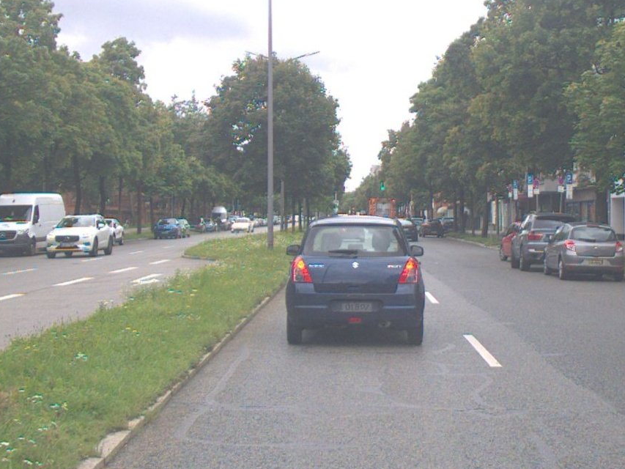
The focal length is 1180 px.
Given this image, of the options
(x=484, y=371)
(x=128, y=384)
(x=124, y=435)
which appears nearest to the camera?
(x=124, y=435)

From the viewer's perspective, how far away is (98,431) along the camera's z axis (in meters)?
7.90

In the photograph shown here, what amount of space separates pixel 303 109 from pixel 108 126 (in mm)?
19149

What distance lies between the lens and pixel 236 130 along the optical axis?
187 feet

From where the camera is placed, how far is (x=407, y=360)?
12918 mm

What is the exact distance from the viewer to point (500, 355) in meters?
13.6

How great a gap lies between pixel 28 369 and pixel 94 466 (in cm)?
239

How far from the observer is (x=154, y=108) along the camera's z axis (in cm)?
7981

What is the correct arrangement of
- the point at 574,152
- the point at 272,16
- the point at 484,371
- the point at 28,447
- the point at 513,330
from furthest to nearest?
the point at 574,152, the point at 272,16, the point at 513,330, the point at 484,371, the point at 28,447

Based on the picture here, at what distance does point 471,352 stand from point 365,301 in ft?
4.44

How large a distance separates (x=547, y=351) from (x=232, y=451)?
702 centimetres

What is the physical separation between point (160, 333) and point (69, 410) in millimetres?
4555

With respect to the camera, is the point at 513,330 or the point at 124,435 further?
the point at 513,330

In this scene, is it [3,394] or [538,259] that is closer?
[3,394]

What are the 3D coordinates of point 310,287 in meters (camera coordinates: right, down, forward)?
(-0.02, 0.58, 13.58)

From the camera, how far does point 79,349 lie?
10.7m

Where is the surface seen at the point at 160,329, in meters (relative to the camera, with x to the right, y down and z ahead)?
(-1.66, 0.99, 13.08)

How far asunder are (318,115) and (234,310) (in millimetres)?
40337

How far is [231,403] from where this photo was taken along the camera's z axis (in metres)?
9.80

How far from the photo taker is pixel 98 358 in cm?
1023

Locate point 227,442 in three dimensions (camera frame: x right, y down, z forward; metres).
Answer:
(-0.57, 1.35, 8.14)

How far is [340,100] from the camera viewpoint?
58341 mm

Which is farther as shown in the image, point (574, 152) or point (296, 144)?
point (296, 144)
